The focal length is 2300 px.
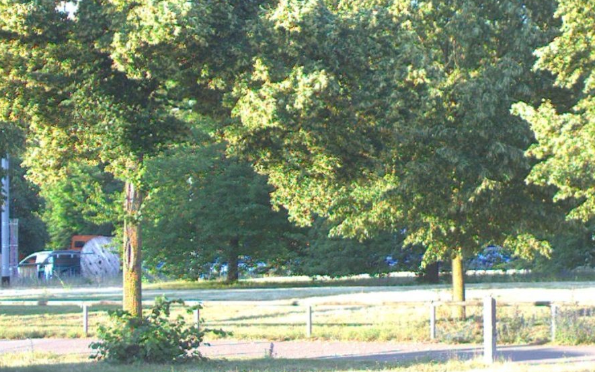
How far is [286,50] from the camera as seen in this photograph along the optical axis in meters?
31.6

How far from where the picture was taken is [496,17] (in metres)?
37.6

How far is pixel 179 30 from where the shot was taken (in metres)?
30.6

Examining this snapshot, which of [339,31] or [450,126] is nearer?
[339,31]

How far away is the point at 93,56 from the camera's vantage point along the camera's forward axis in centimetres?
3265

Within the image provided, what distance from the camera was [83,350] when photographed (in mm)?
37576

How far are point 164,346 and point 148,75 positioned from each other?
383 centimetres

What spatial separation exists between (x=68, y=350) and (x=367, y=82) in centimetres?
772

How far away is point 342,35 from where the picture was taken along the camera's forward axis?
104ft

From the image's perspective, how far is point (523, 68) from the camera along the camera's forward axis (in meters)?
37.1

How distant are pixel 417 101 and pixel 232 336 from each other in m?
8.70

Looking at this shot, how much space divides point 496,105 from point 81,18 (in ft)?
27.0

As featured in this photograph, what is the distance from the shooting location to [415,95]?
3213 centimetres

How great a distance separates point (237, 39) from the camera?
105 feet

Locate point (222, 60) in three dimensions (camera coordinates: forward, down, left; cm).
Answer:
(3262, -176, 107)

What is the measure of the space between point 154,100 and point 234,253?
148 ft

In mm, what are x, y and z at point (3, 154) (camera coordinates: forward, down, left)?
(44137, -605, 5637)

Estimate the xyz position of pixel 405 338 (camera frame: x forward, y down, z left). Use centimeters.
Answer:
(3781, 248, -178)

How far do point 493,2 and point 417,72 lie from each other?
5.74 metres
